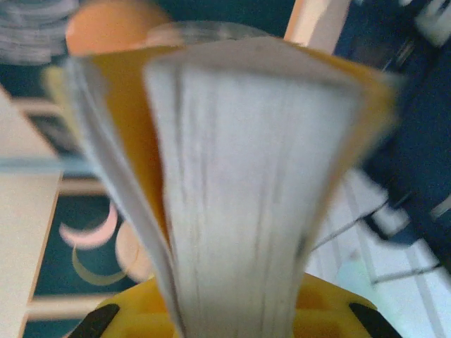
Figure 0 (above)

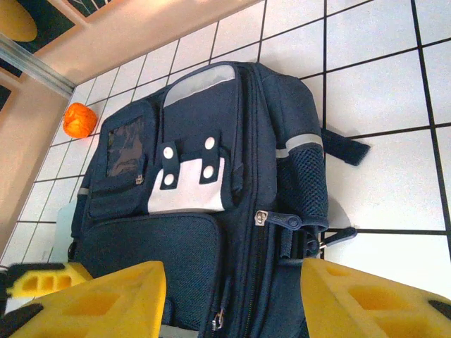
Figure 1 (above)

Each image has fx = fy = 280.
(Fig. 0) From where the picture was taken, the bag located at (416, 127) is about 29 cm away.
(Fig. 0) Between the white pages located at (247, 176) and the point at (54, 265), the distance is 89 cm.
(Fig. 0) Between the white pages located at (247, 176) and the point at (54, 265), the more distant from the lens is the point at (54, 265).
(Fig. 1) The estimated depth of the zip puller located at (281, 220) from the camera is 24 cm.
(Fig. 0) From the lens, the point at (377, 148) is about 36 cm away.
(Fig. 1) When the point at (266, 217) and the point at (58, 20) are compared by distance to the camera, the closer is the point at (266, 217).
